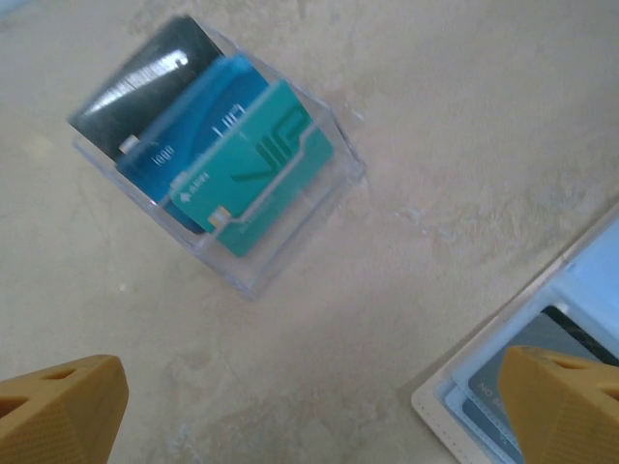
Depth reading at point x=423, y=328 in millimeters? Number only.
187
how far point x=99, y=212 from point x=595, y=351
(Unit: millimeters) Number only.
300
Give me the depth of point x=588, y=185. (Unit: millimeters) Number only.
194
Camera-wise, point x=386, y=325 or point x=99, y=212, which is closer?
point x=386, y=325
Depth-wise, which is further back, point x=595, y=351 or point x=595, y=75?
point x=595, y=75
